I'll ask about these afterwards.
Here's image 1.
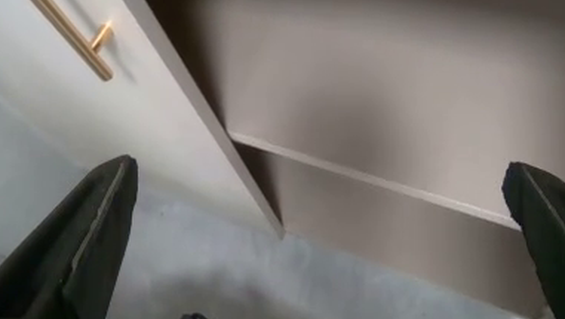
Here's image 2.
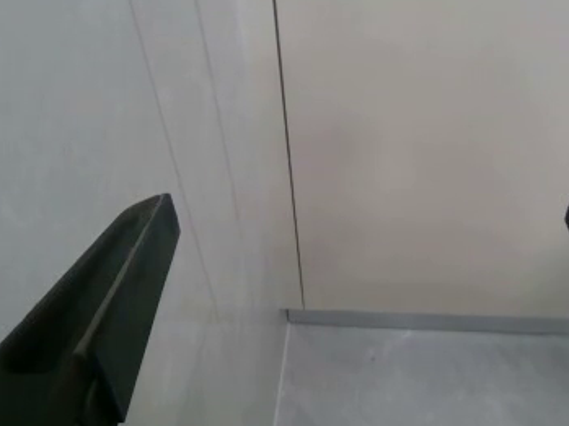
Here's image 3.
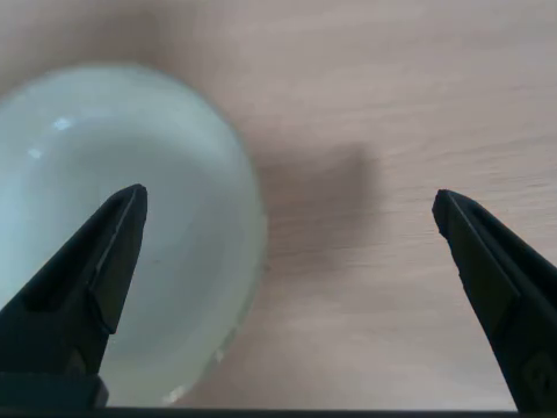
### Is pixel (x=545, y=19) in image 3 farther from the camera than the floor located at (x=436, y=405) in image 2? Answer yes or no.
No.

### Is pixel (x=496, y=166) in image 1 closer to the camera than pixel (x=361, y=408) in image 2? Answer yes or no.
Yes.

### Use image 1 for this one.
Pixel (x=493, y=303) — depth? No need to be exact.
63 cm.

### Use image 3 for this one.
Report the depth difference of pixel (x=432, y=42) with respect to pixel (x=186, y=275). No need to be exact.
3 cm.

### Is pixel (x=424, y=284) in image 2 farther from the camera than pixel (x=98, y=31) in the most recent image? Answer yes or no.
Yes.

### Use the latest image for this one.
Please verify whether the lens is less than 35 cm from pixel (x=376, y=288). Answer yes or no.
Yes.

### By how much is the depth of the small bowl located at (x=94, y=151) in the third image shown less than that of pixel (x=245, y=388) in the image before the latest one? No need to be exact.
36 cm.

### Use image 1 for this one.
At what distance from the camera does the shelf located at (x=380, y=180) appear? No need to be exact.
47 cm.

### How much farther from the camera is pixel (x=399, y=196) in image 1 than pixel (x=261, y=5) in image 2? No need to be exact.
28 cm.

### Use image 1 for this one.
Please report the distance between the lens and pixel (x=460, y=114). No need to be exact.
48 cm.

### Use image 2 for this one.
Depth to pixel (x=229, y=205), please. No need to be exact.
44 cm.

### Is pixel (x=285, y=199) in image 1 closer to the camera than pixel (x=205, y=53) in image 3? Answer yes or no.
No.

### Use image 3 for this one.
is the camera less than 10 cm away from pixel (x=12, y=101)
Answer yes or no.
No.

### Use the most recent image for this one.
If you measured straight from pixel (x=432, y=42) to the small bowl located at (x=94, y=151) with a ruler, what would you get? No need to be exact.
18 cm.

